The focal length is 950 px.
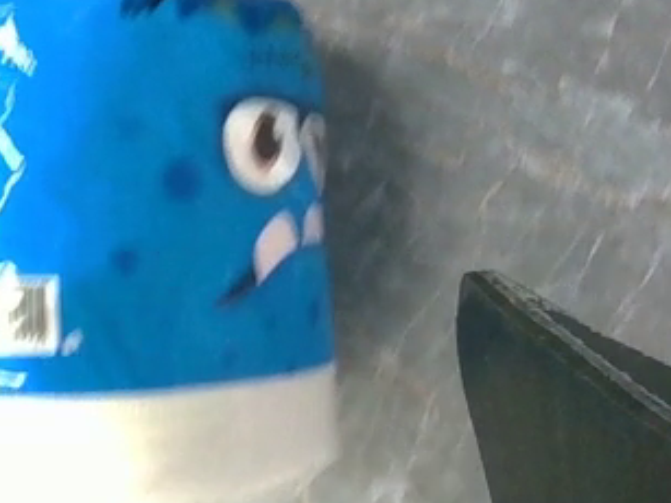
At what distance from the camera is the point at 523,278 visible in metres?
0.267

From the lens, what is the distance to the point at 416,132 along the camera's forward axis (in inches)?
10.67

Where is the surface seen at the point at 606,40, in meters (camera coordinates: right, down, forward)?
(0.072, -0.057, 0.263)

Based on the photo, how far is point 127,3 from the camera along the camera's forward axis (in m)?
0.178

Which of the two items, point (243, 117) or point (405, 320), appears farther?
point (405, 320)

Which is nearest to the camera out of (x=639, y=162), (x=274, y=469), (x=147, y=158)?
(x=147, y=158)

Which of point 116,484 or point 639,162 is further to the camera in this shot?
point 639,162

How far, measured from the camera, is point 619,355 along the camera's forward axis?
11.2 centimetres

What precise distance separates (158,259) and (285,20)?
61mm

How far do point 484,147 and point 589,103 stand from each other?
0.098 feet

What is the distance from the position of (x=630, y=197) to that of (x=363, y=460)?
0.335ft

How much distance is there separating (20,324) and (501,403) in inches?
3.53

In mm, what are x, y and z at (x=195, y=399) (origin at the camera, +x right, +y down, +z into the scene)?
(-28, 29, 187)

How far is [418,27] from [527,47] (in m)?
0.030

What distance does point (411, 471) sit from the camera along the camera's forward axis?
0.891 feet

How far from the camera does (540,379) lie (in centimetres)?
11.9

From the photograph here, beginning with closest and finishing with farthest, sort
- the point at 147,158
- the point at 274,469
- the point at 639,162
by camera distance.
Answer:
1. the point at 147,158
2. the point at 274,469
3. the point at 639,162

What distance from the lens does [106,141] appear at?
0.176 m

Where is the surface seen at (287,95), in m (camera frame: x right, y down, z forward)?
(-0.011, -0.034, 0.202)

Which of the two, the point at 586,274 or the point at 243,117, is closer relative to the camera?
the point at 243,117

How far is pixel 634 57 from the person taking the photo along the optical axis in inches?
10.32

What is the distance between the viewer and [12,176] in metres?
0.173

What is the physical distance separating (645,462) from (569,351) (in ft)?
0.070
